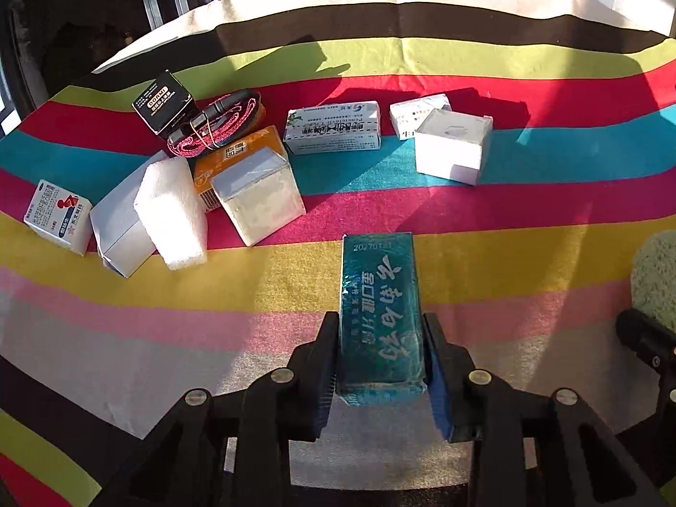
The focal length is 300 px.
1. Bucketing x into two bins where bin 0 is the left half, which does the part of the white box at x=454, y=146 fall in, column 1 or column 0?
column 1
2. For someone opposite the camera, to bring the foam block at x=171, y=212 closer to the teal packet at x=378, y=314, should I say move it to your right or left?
left
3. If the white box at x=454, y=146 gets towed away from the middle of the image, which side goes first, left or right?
right
